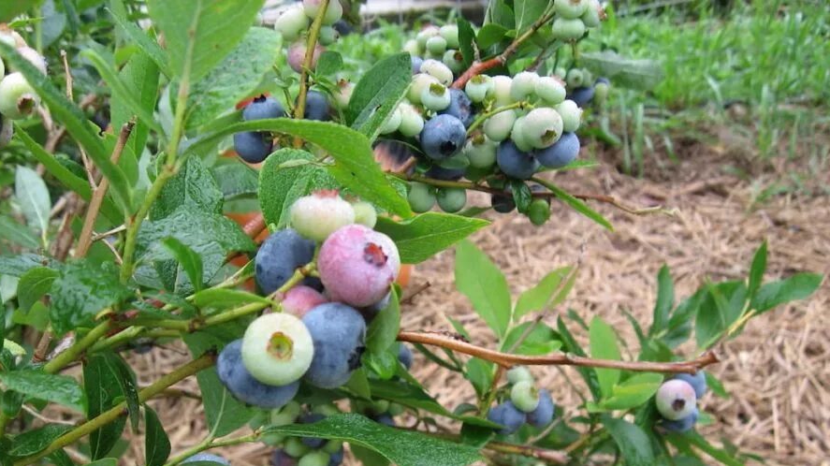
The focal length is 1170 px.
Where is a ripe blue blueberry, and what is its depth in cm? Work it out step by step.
Location: (335, 343)
Edge pixels: (329, 388), (340, 303)
Size in the image = sqrt((340 - 329)^2 + (388 - 303)^2) = 86 px
True size ≈ 1.5 cm
Depth = focal length * true size / size in the image = 1170 * 1.5 / 86 = 20.4 cm
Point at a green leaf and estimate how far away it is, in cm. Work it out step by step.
Location: (390, 443)
Edge pixels: (268, 429), (476, 460)
Size in the image = sqrt((476 - 268)^2 + (460 - 429)^2) = 210 px
True size ≈ 4.3 cm
Depth = focal length * true size / size in the image = 1170 * 4.3 / 210 = 24.0 cm
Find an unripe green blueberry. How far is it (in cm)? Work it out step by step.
Location: (277, 349)
Edge pixels: (269, 385), (285, 313)
Size in the image = sqrt((285 - 269)^2 + (385 - 313)^2) = 74 px
True size ≈ 1.3 cm
Depth = focal length * true size / size in the image = 1170 * 1.3 / 74 = 20.6 cm
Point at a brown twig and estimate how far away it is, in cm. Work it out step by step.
Location: (549, 357)
Edge pixels: (397, 337), (719, 360)
Size in the image = sqrt((719 - 397)^2 + (360 - 337)^2) = 323 px
True size ≈ 6.2 cm
Depth = focal length * true size / size in the image = 1170 * 6.2 / 323 = 22.5 cm
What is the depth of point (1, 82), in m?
0.289
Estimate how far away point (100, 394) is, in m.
0.262
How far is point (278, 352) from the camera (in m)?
0.201
